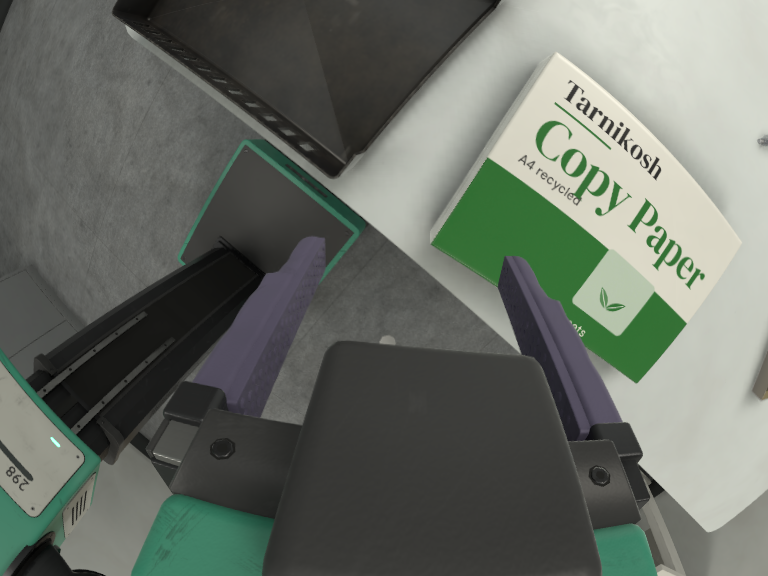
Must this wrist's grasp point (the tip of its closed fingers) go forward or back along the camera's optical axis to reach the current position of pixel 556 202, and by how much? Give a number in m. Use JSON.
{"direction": "forward", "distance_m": 0.131}

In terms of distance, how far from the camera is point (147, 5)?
286mm

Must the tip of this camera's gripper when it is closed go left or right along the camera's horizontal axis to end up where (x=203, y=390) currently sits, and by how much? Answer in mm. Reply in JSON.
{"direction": "left", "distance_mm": 55}

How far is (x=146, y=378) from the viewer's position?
519 millimetres

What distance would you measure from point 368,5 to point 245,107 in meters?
0.158

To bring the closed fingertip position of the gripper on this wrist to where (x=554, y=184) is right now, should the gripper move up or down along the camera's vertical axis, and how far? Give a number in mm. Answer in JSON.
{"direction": "up", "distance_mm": 79}

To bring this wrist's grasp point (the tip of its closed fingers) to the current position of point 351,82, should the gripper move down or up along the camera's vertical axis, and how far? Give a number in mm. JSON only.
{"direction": "up", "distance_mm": 189}

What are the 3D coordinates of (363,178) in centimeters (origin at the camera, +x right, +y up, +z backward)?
(-2.1, 11.0, -36.3)

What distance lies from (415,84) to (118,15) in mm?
346

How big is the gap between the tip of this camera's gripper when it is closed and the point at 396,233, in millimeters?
217

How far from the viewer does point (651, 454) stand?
18.03 inches

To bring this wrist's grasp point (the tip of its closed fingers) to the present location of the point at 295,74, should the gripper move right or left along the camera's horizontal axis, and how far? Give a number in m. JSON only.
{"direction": "left", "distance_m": 0.103}

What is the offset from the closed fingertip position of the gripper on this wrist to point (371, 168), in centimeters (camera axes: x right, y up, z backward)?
(-2.6, 10.8, -19.0)

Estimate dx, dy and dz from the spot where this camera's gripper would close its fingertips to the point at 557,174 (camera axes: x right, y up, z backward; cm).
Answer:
(13.8, 8.7, -12.2)

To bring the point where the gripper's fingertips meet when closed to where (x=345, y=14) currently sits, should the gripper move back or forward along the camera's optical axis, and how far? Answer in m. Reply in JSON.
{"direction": "forward", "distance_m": 0.129}

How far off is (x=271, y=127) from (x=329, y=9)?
14.4 centimetres

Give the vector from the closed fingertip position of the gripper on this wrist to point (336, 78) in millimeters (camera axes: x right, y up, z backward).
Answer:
(-60, 194, -156)

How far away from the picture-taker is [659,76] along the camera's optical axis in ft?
0.902

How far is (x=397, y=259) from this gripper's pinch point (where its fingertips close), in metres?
1.013

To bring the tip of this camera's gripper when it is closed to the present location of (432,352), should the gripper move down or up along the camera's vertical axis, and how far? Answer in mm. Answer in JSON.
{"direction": "down", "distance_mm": 20}
